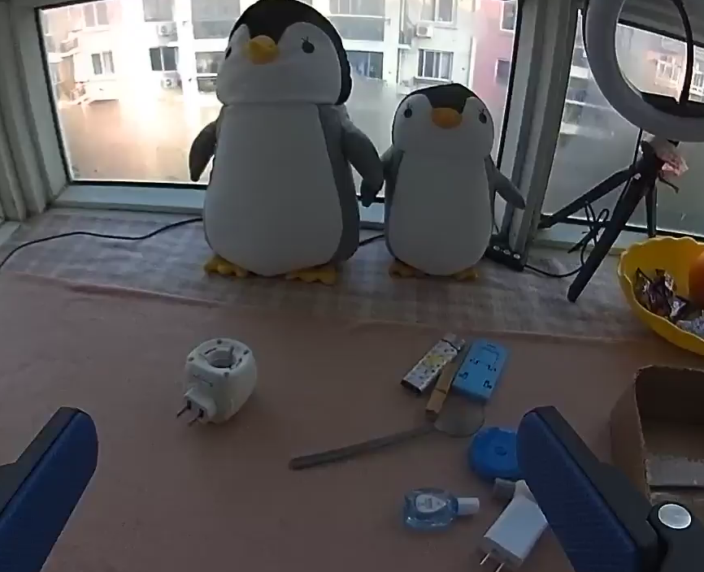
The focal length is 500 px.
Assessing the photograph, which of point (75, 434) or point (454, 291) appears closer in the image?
point (75, 434)

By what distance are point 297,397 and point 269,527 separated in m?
0.126

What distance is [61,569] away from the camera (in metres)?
0.276

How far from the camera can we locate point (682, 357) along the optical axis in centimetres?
47.7

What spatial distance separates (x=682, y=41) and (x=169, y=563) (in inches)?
28.98

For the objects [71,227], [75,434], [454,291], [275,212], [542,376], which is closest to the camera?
[75,434]

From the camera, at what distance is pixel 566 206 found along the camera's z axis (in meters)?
0.595

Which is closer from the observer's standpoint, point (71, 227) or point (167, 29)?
point (167, 29)

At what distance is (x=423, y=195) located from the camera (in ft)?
1.700

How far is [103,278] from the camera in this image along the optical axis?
21.44 inches

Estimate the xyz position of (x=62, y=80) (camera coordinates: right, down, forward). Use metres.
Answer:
(-0.413, -0.295, 0.592)

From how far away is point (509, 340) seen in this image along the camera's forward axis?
0.496 meters

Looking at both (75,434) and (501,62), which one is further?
(501,62)

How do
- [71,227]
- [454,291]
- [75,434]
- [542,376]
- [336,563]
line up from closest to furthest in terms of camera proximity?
[75,434], [336,563], [542,376], [454,291], [71,227]

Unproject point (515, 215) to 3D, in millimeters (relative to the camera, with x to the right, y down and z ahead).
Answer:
(206, -86, 604)

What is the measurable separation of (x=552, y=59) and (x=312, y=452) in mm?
456

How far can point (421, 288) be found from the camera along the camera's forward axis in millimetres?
560

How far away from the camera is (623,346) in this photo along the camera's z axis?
19.32 inches

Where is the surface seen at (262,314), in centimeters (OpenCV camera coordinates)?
(-9.2, 3.0, 51.1)

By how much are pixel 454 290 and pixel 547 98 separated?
24.1cm

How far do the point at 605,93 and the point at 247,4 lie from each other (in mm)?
411

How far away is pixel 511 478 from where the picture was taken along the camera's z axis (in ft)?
1.182

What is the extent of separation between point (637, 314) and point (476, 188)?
0.228m
